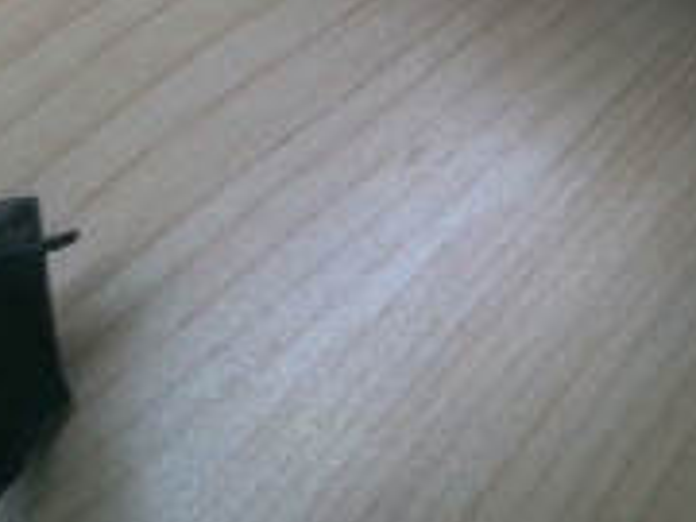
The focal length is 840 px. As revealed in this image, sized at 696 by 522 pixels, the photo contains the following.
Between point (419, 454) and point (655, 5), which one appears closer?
point (419, 454)

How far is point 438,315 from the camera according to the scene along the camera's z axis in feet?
0.337

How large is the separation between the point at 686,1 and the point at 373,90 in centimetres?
4.9

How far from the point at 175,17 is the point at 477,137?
1.82 inches

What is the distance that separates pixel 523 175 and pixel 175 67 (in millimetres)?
50

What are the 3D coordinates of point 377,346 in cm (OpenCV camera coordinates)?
(0.4, 1.0, 10.1)

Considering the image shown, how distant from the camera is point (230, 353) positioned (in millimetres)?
101

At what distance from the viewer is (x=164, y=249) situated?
10.5cm

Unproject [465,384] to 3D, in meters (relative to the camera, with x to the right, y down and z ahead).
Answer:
(0.014, 0.014, 0.100)

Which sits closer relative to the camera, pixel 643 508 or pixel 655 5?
pixel 643 508

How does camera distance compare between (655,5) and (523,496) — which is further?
(655,5)

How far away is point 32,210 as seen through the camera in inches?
3.30

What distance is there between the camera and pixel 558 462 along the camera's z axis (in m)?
0.097

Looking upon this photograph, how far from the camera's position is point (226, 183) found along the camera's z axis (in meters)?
0.109

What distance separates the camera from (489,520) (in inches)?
3.73

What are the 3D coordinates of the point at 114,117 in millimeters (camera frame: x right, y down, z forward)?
(-31, -19, 112)

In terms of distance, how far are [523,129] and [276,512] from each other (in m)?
0.058

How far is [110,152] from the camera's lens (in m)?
0.110

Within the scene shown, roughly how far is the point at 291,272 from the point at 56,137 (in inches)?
1.45

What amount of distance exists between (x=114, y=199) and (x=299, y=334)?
0.030 metres

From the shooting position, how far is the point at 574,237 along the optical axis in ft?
0.349
